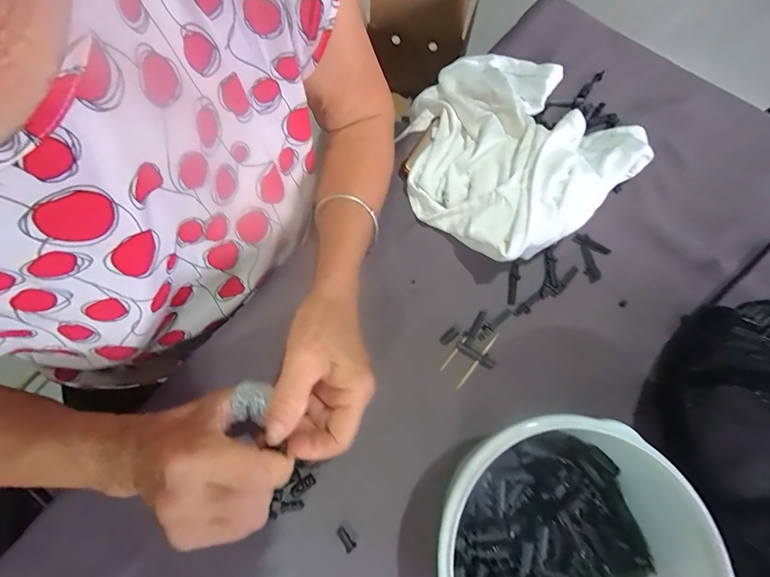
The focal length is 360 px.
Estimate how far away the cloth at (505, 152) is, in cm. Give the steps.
Endpoints: (422, 91), (589, 220)
Physical size ≈ 20.3 cm
Size in the image = sqrt((589 - 422)^2 + (220 - 91)^2) = 211 px
Depth = focal length * physical size / size in the image = 360 * 20.3 / 211 = 34.6 cm
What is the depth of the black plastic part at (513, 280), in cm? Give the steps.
Endpoints: (514, 261), (512, 305)
Physical size ≈ 4.0 cm
Size in the image = sqrt((514 - 512)^2 + (305 - 261)^2) = 44 px
Depth = focal length * physical size / size in the image = 360 * 4.0 / 44 = 32.7 cm
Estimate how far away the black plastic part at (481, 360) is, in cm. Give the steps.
Endpoints: (458, 347), (493, 367)
Physical size ≈ 3.5 cm
Size in the image = sqrt((493 - 458)^2 + (367 - 347)^2) = 40 px
Depth = focal length * physical size / size in the image = 360 * 3.5 / 40 = 31.5 cm
